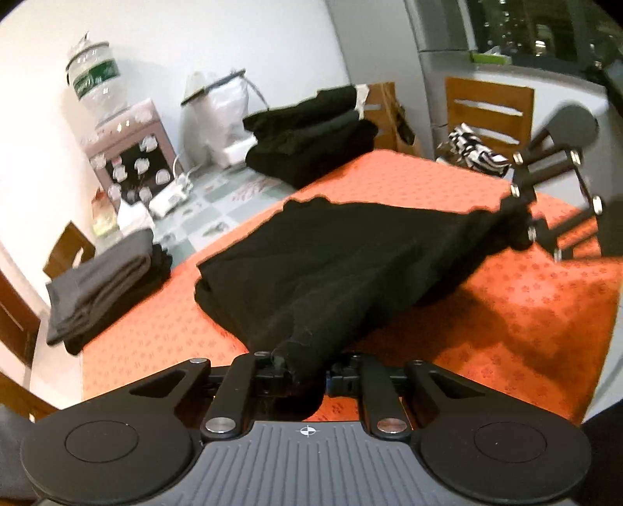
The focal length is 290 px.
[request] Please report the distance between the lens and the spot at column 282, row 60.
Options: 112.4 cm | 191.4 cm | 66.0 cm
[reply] 112.4 cm
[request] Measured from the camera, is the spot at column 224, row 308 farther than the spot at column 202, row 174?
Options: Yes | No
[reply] No
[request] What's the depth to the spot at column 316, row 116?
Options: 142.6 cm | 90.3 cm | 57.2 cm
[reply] 57.2 cm
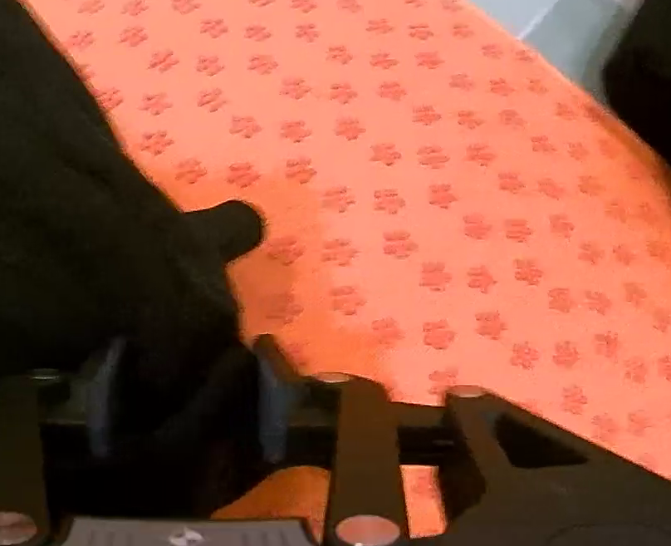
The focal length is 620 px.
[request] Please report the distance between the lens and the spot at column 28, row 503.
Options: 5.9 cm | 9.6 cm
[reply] 5.9 cm
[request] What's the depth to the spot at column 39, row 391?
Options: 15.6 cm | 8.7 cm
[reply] 8.7 cm
